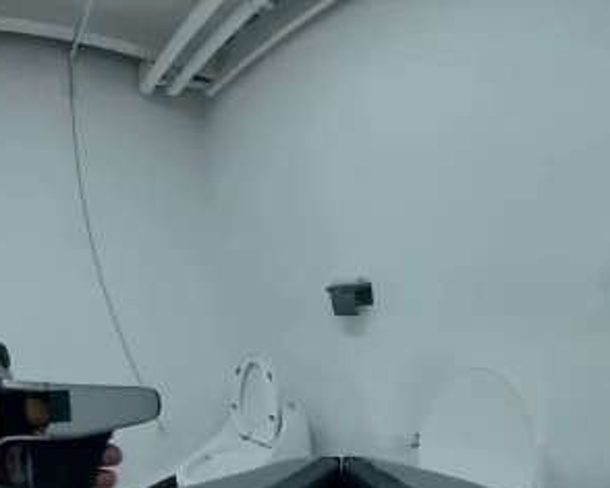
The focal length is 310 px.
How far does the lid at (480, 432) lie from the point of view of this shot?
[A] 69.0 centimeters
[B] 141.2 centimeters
[A] 69.0 centimeters
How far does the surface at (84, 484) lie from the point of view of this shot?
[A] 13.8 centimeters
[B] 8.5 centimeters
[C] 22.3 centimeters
[A] 13.8 centimeters
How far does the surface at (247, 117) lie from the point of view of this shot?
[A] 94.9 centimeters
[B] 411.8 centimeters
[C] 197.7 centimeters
[C] 197.7 centimeters
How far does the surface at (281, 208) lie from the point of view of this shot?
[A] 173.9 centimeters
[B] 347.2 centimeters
[A] 173.9 centimeters
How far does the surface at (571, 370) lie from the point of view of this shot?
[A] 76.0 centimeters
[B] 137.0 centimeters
[A] 76.0 centimeters
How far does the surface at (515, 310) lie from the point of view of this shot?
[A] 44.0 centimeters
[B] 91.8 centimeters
[B] 91.8 centimeters
